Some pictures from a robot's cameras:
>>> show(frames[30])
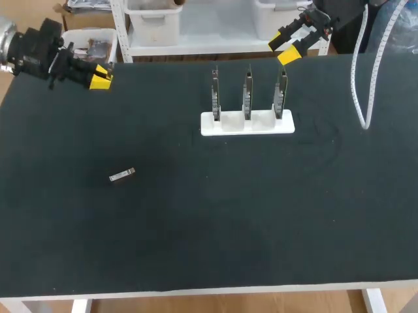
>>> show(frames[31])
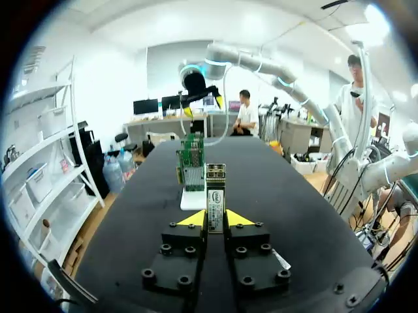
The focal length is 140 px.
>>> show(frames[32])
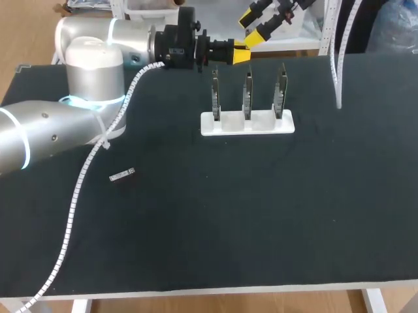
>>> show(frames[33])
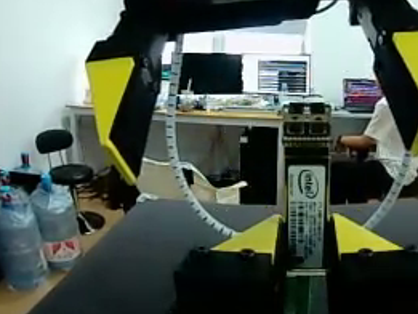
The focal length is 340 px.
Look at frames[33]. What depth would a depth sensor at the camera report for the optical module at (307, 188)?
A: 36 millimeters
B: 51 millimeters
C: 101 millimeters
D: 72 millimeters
C

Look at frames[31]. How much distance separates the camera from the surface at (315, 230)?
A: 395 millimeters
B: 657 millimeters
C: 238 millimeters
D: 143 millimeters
C

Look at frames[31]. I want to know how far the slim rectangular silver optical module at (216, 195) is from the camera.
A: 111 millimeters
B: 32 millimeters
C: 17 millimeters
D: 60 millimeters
A

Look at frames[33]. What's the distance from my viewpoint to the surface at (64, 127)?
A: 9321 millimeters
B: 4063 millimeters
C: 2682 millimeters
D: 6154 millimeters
C

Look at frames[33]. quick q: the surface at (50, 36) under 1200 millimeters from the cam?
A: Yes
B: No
B

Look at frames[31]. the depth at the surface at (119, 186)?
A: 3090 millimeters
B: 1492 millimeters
B

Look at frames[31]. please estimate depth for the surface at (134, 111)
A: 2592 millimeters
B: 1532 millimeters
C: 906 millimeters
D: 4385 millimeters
A

